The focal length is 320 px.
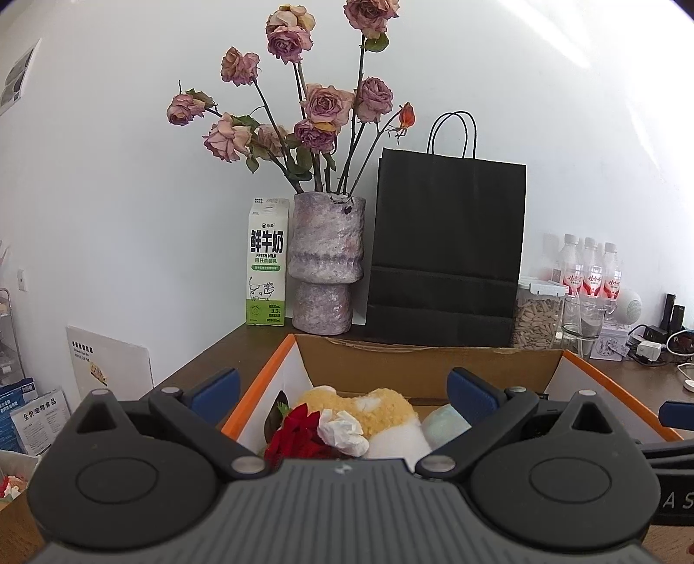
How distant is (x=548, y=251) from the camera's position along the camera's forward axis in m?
0.579

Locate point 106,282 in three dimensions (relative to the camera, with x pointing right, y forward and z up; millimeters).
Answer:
(-673, 735, 23)

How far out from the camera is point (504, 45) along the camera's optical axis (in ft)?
1.645

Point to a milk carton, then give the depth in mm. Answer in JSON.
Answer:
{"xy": [267, 260], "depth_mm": 563}

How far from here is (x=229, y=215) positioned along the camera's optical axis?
2.147 feet

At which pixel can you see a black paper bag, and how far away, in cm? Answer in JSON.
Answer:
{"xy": [447, 247], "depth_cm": 50.7}

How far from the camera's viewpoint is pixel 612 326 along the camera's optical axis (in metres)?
0.470

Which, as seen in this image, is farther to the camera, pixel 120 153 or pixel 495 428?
pixel 120 153

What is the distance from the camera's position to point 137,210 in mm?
683

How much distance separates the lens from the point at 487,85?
1.742 ft

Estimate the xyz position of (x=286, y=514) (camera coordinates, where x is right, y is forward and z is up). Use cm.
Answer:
(-1.0, 4.4, -3.7)

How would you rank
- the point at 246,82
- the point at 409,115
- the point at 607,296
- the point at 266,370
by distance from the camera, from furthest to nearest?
the point at 607,296 → the point at 246,82 → the point at 409,115 → the point at 266,370

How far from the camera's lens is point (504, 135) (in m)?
0.549

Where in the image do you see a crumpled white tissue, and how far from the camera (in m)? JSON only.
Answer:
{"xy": [341, 432], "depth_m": 0.191}

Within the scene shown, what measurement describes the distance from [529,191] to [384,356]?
0.487 meters

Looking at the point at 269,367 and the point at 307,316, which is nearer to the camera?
the point at 269,367

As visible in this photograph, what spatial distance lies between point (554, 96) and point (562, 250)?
351 millimetres

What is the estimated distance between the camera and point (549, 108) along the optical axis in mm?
518

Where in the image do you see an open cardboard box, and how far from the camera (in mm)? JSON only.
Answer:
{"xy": [412, 369], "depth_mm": 339}

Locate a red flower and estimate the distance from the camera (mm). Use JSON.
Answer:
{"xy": [299, 430], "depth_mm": 189}

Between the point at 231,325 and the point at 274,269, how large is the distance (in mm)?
218

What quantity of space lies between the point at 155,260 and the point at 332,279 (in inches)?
18.90
